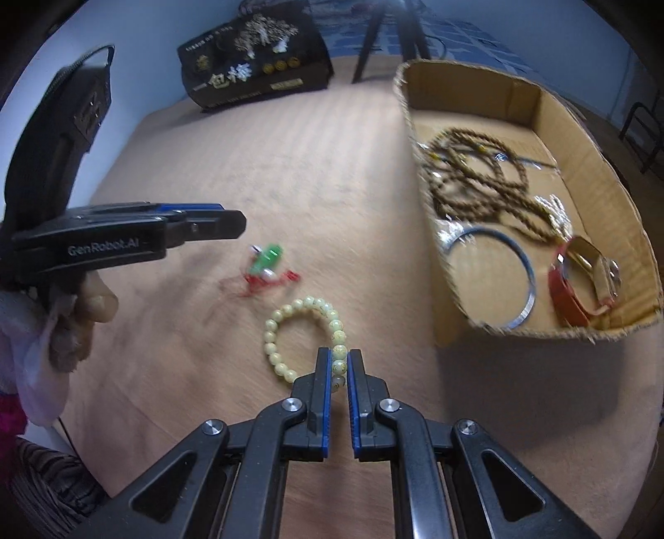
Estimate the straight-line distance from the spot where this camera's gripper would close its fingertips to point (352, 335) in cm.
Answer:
2.5

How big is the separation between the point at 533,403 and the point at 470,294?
0.280ft

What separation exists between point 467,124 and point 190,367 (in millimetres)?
337

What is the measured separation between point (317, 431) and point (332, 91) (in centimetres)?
38.1

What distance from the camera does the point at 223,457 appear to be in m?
0.058

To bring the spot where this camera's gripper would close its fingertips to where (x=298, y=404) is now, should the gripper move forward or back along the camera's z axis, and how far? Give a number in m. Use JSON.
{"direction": "back", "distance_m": 0.050}

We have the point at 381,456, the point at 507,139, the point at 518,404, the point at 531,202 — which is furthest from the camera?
the point at 507,139

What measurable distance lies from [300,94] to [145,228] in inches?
13.04

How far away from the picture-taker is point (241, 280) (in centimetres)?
18.1

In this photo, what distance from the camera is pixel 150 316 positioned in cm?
18.8

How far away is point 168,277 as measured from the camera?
199 millimetres

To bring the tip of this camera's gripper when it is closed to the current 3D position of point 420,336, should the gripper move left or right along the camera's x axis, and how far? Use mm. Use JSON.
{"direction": "right", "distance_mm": 50}

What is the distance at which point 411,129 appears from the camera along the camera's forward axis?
12.4cm

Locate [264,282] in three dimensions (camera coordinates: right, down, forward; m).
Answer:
(-0.049, -0.004, 0.175)

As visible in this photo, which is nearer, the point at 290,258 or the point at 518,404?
the point at 518,404

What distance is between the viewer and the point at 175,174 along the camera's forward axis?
0.881 feet

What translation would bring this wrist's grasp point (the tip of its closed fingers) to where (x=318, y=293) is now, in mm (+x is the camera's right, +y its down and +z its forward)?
(-12, -33, 36)

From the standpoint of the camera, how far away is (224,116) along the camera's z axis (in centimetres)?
30.8

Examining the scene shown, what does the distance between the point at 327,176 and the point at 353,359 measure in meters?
0.159

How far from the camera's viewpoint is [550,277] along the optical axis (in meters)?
0.126

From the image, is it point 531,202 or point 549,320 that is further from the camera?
point 531,202

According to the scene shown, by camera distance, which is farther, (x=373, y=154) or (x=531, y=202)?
(x=373, y=154)

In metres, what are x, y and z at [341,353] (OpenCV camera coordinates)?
(0.004, 0.032, 0.125)

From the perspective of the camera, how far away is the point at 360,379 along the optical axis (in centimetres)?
9.6

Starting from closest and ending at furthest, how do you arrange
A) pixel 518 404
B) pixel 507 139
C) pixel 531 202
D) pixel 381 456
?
pixel 381 456 → pixel 518 404 → pixel 531 202 → pixel 507 139

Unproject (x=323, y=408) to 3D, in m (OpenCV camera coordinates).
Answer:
(-0.004, 0.040, 0.079)

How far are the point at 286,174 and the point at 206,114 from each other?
29.6 centimetres
